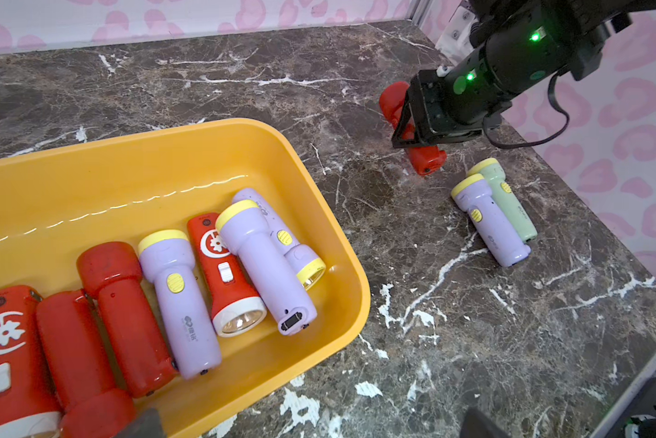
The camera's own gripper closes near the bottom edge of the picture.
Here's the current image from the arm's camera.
Prompt: The yellow tray at (6, 218) is to the right of the end effector, true? True or false?
Response: false

Prompt: The red flashlight at (110, 272) is to the right of the end effector, true? True or false?
Response: false

Prompt: The lilac flashlight at (242, 226) is to the right of the end effector, true? True or false?
Response: false

Prompt: please estimate depth for the yellow tray at (6, 218)
(Unit: millimetres)
Response: 277mm

